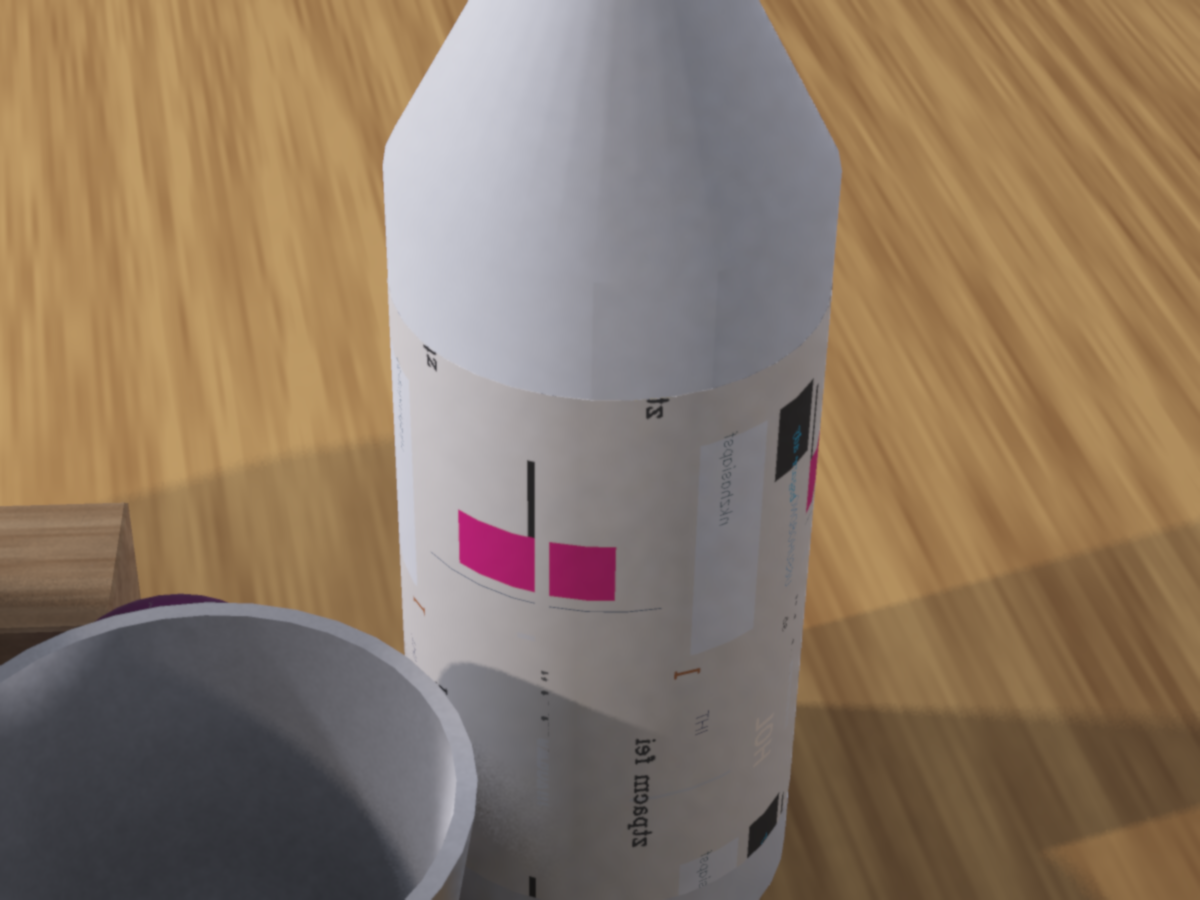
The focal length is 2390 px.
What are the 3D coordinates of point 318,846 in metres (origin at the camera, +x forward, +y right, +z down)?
(0.387, -0.046, 0.064)

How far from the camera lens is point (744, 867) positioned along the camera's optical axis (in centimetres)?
42.5

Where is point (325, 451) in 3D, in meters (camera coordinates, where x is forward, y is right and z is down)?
(0.543, -0.062, 0.000)

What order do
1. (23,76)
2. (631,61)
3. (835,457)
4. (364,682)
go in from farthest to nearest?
1. (23,76)
2. (835,457)
3. (364,682)
4. (631,61)

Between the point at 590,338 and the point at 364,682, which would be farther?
the point at 364,682

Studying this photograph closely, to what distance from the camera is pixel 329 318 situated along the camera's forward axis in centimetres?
58.6

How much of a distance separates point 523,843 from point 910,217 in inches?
10.69

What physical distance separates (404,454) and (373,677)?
3.9 centimetres

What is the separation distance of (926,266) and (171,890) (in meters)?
0.291

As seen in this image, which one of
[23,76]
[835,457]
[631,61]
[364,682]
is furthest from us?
[23,76]

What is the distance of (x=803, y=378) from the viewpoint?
0.367 metres

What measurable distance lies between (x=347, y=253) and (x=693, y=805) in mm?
247

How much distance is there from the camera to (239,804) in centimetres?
38.6

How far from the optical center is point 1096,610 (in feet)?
1.648

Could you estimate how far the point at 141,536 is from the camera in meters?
0.517

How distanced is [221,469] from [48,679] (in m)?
0.176

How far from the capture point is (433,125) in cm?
34.9

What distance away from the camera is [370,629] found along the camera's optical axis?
49.4 cm

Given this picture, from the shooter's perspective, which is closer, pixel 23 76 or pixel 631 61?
pixel 631 61

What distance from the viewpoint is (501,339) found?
0.348 m

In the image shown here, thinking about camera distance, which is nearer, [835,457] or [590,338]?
[590,338]

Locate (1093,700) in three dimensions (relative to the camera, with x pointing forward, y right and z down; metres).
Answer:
(0.480, 0.099, 0.050)

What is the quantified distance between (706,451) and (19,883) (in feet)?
0.410
